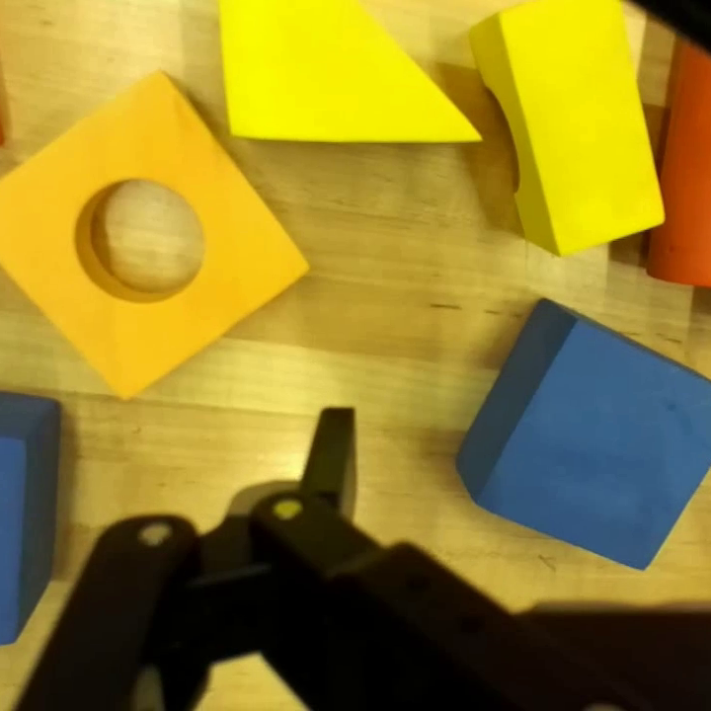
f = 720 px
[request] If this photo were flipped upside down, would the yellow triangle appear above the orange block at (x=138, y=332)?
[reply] no
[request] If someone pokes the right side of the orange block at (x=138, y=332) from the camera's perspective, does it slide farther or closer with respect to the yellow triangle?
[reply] farther
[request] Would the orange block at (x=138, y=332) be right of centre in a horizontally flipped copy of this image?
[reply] yes
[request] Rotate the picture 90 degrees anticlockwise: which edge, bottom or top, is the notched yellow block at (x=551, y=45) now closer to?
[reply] top
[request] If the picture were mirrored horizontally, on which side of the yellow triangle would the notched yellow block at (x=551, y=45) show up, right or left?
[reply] left
